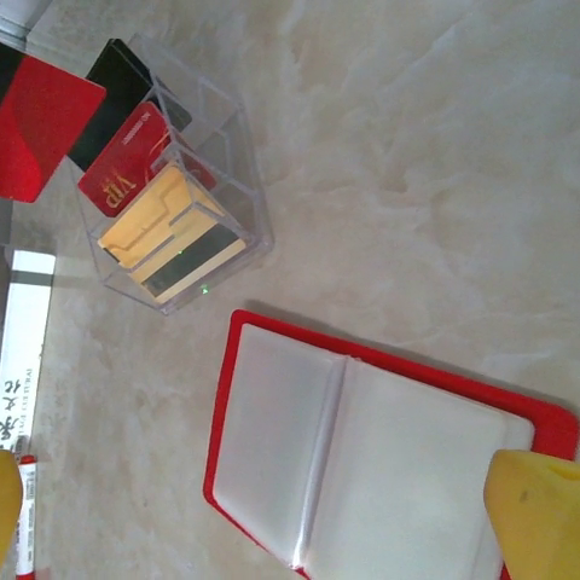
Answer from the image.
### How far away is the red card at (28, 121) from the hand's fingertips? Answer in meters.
Looks like 0.197 m.

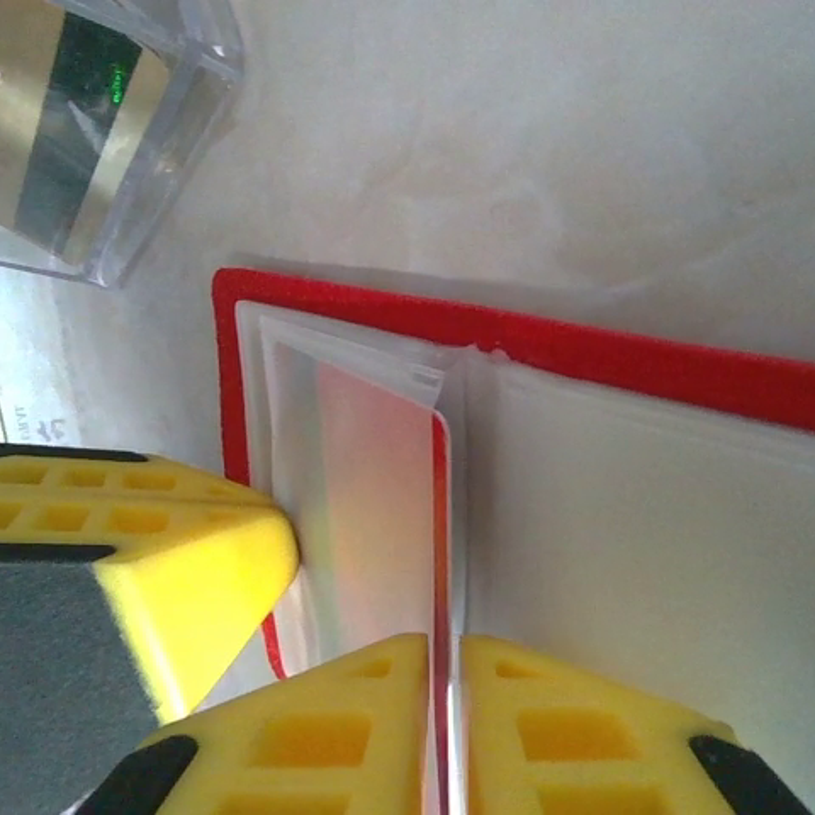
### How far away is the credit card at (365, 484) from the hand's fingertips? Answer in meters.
Looks like 0.037 m.

